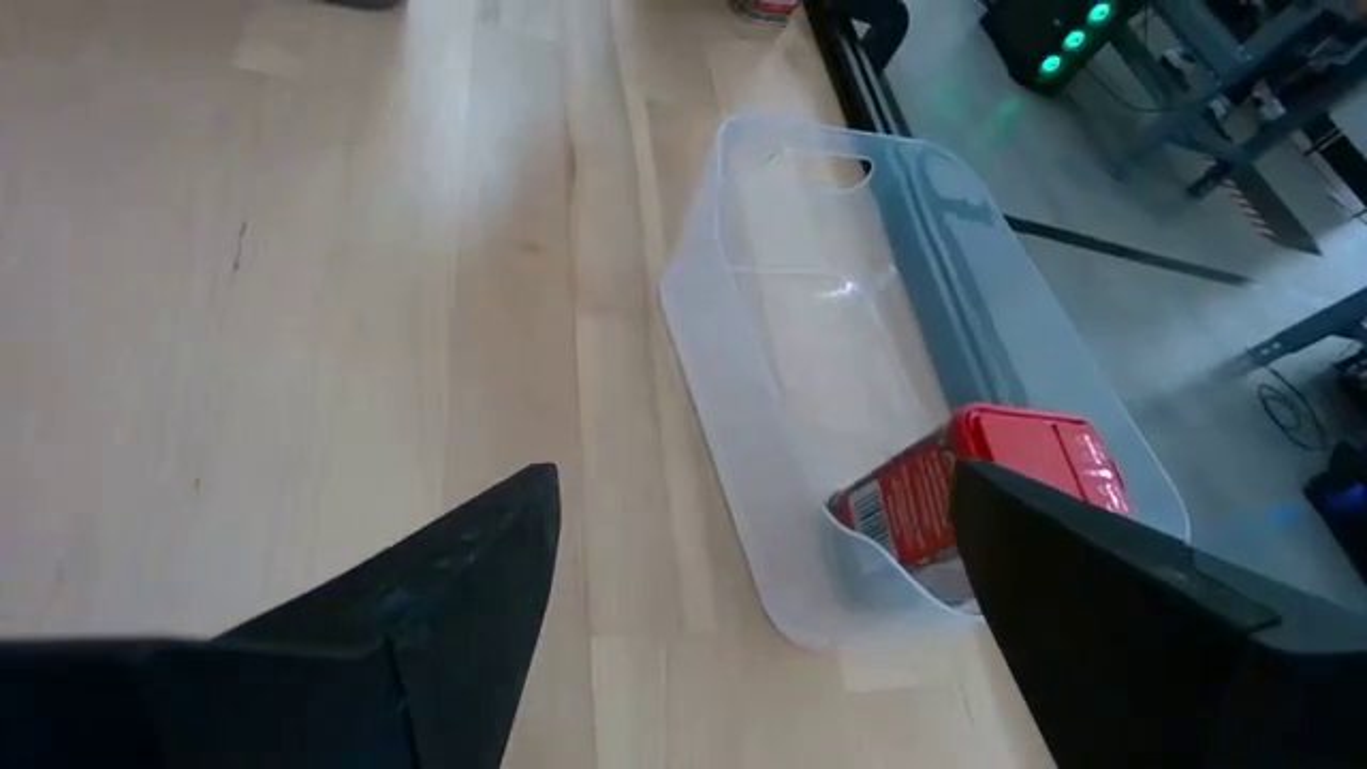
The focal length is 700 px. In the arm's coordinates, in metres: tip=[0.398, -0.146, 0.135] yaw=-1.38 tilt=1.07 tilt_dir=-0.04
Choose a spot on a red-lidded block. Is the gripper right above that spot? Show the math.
Red-lidded block: at (1047, 445)
Going straight down, the gripper lands at: (538, 706)
Error right in the picture ≈ 0.136 m
Error up in the picture ≈ 0.073 m
Picture right, in the arm's axes = (cos(yaw), sin(yaw)) = (cos(-1.38), sin(-1.38)) = (0.190, -0.982)
Picture up, in the arm's axes = (-sin(yaw), cos(yaw)) = (0.982, 0.190)
Move = error right * picture right + error up * picture up = 0.136 * (0.190, -0.982) + 0.073 * (0.982, 0.190) = (0.098, -0.120) m
New position = tip + move = (0.398, -0.146) + (0.098, -0.120) = (0.496, -0.266) m
Length of the move = sqrt(0.098^2 + (-0.120)^2) = 0.155 m
Lined up (within 0.02 m)? 0.155 >= 0.02, so no
